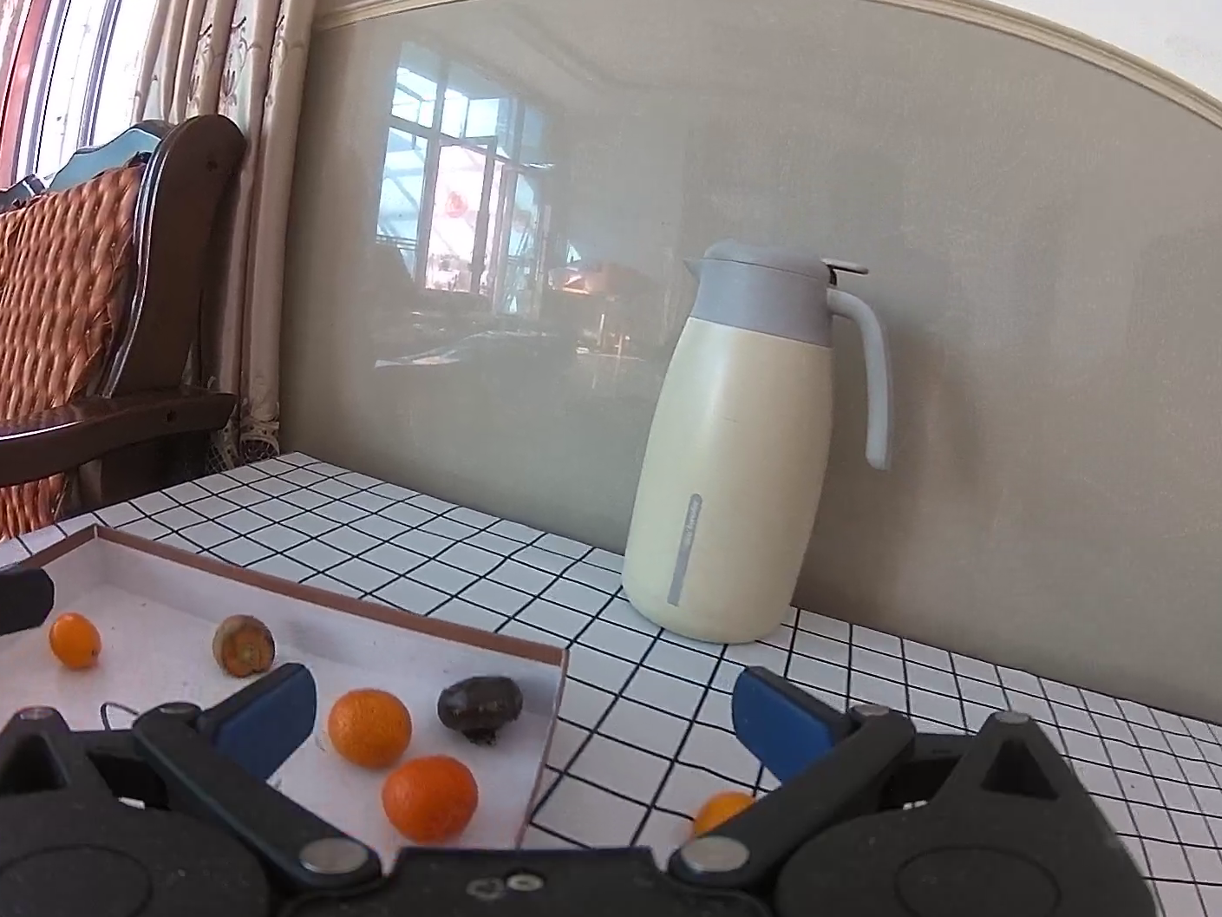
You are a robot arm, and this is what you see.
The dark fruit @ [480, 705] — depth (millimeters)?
312
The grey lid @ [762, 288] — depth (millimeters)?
377
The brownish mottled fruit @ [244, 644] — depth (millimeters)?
333
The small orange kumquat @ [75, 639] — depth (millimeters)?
299
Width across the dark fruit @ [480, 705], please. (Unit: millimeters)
38
